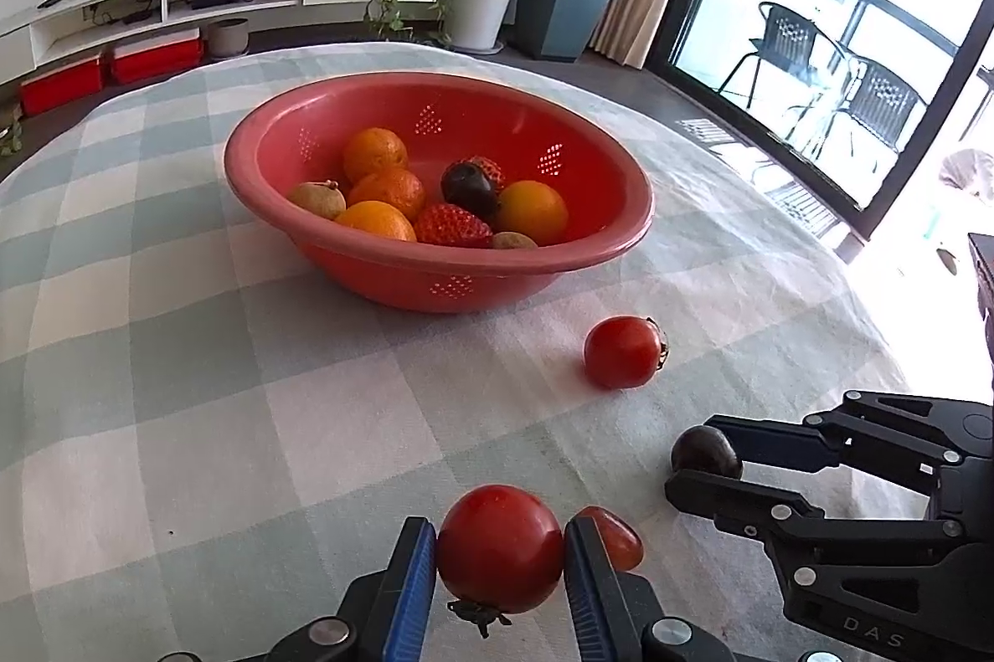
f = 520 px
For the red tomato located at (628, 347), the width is 1.5 inches.
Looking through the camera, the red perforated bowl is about 11.6 inches away.
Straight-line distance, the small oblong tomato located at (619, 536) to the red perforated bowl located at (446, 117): 10.7 inches.
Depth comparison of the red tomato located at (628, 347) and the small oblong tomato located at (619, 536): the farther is the red tomato.
